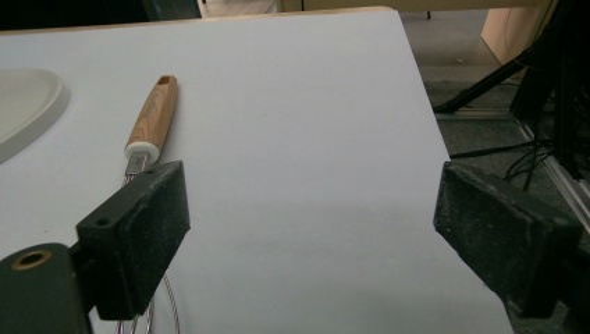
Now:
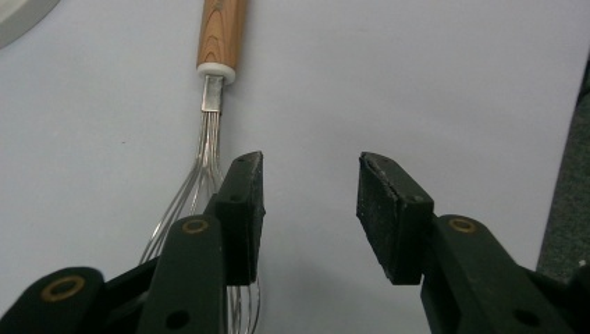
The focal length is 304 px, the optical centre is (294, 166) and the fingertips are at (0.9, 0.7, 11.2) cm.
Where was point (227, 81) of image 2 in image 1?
[151, 159]
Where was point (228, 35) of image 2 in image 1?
[153, 126]
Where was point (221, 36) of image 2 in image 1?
[147, 127]
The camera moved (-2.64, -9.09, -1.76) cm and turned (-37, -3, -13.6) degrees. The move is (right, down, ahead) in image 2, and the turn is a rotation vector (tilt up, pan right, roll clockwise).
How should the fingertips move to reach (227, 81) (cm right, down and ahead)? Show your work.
Match in image 1: (151, 159)
Lens distortion: small
Corrected for the turn = (151, 159) rotated by (37, 3, 13.6) degrees = (164, -117)
Disparity in y = -117 - 81 = -198 px
Pixels from centre = -117 - 166 = -283 px
Depth = (focal length * move down - pixels from centre * move ahead) / disparity = (304 * (-9.09) - (-283) * (-1.76)) / (-198) = (-2763.36 - 498.08) / (-198) = -3261.44 / (-198) = 16.5 cm
Right of the camera = (x - centre x) * depth / focal length = (227 - 294) * 16.5 / 304 = -3.6 cm
Down from the camera = (y - centre y) * depth / focal length = (81 - 166) * 16.5 / 304 = -4.6 cm
Offset = (right, down, depth) - fingertips = (-3.6, -4.6, 16.5) - (0.9, 0.7, 11.2) = (-4.5, -5.3, 5.3) cm
Between the fingers? no
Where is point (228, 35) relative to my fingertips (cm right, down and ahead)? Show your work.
Match in image 1: (153, 126)
Lens distortion: small
Corrected for the turn = (153, 126) rotated by (37, 3, 13.6) degrees = (164, -178)
Disparity in y = -178 - 35 = -213 px
Pixels from centre = -178 - 166 = -344 px
Depth = (focal length * move down - pixels from centre * move ahead) / disparity = (304 * (-9.09) - (-344) * (-1.76)) / (-213) = (-2763.36 - 605.44) / (-213) = -3368.8 / (-213) = 15.8 cm
Right of the camera = (x - centre x) * depth / focal length = (228 - 294) * 15.8 / 304 = -3.4 cm
Down from the camera = (y - centre y) * depth / focal length = (35 - 166) * 15.8 / 304 = -6.8 cm
Offset = (right, down, depth) - fingertips = (-3.4, -6.8, 15.8) - (0.9, 0.7, 11.2) = (-4.3, -7.5, 4.6) cm
Between the fingers? no
